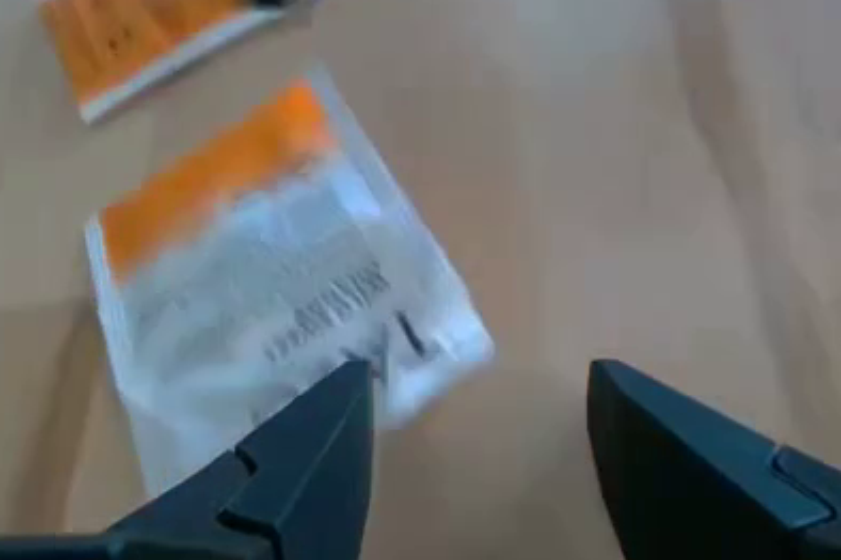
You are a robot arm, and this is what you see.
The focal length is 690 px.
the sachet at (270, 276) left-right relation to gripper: left
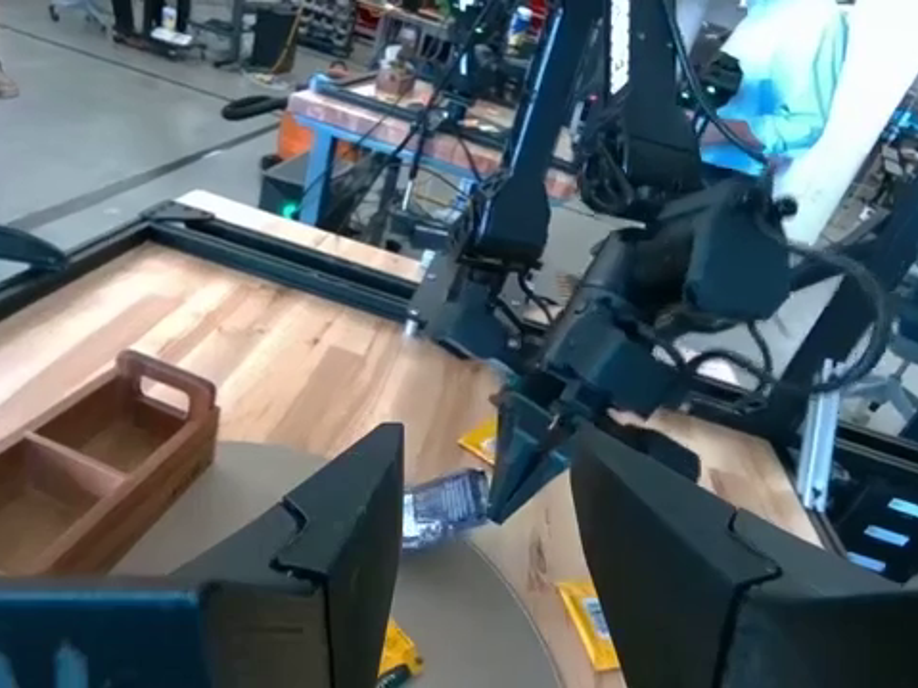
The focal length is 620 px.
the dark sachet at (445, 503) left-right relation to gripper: left
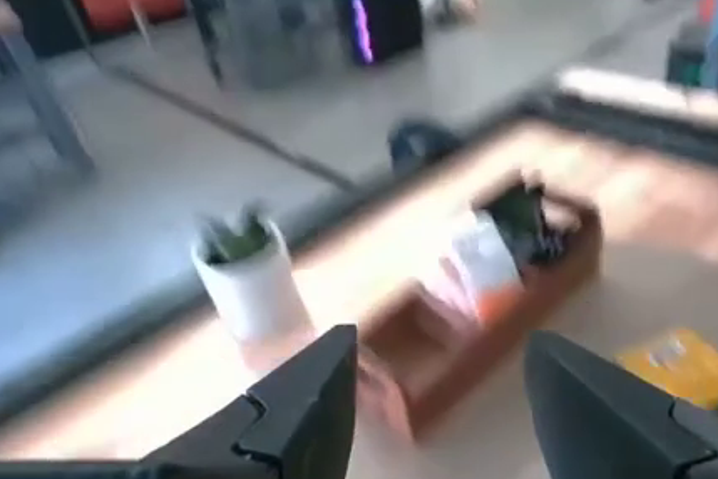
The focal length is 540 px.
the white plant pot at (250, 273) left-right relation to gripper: left
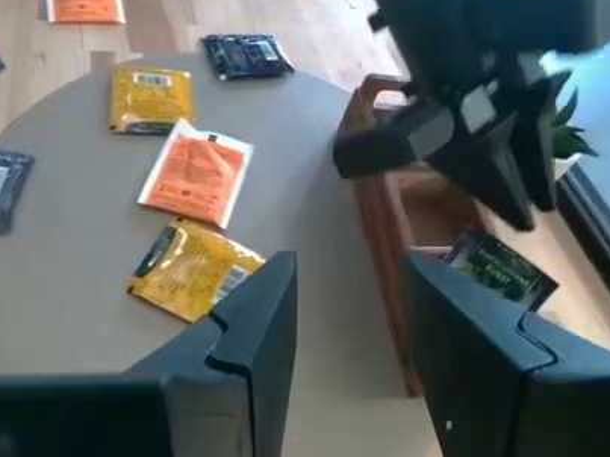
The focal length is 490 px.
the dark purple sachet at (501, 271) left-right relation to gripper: right
